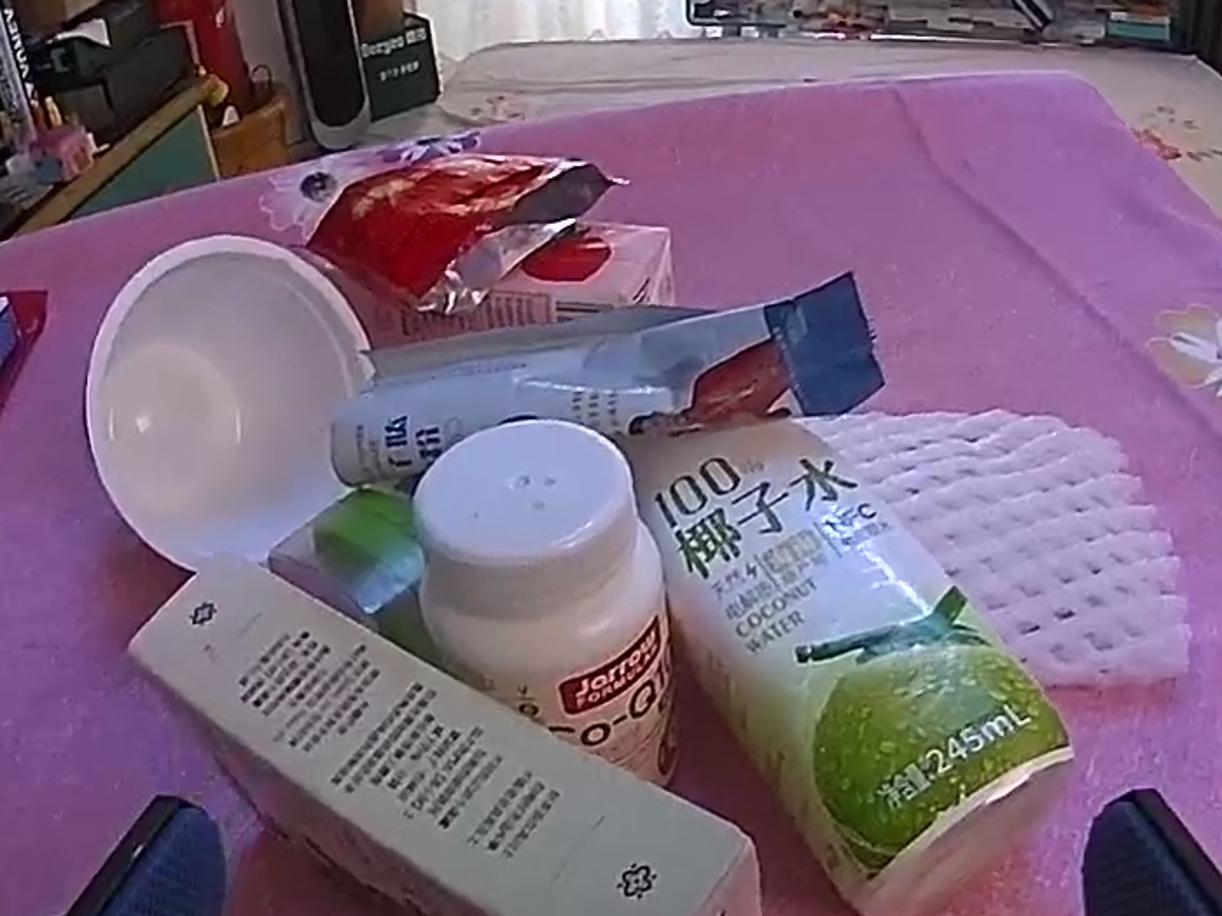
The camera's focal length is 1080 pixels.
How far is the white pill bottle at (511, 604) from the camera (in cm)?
19.7
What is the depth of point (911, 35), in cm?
228.7
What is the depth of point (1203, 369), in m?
0.34
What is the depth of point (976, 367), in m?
0.35
